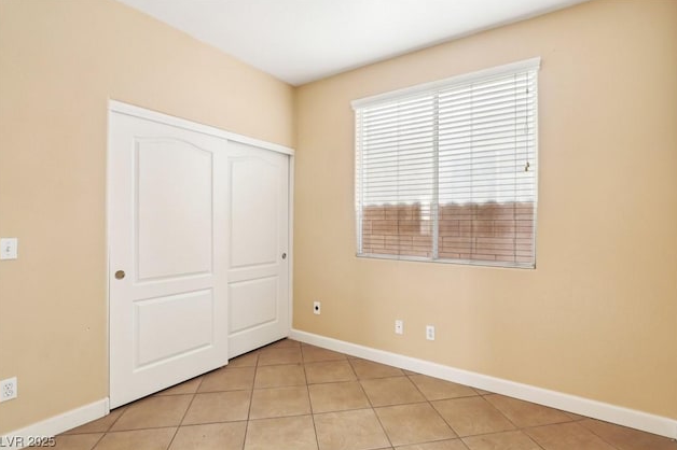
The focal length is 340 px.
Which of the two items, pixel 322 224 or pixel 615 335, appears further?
pixel 322 224

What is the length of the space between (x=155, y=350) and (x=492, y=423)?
8.01 feet

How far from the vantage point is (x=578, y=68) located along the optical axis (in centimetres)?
231

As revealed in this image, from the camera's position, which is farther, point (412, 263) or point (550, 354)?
point (412, 263)

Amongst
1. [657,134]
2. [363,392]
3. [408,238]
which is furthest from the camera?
[408,238]

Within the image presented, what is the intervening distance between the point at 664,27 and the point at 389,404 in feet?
9.89

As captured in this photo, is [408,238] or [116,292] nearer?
[116,292]

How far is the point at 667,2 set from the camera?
2.05m

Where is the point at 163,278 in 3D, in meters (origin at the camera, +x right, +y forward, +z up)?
(-1.36, 2.63, -0.41)

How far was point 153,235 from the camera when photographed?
256 centimetres

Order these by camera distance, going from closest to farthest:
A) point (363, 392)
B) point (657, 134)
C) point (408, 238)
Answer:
point (657, 134) → point (363, 392) → point (408, 238)

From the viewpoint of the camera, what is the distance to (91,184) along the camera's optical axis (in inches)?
87.3

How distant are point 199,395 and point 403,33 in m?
3.24

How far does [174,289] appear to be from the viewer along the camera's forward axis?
106 inches

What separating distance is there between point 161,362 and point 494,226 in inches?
110

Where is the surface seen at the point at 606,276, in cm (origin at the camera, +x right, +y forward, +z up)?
(177, 223, -34)

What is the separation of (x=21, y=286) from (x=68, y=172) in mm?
713

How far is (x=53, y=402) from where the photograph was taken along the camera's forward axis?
205cm

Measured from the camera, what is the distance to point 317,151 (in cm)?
362

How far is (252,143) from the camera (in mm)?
3339

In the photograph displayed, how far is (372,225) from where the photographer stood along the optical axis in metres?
3.31

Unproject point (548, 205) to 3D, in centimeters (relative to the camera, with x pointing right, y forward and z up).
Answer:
(150, 242, 14)

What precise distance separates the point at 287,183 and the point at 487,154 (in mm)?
2088
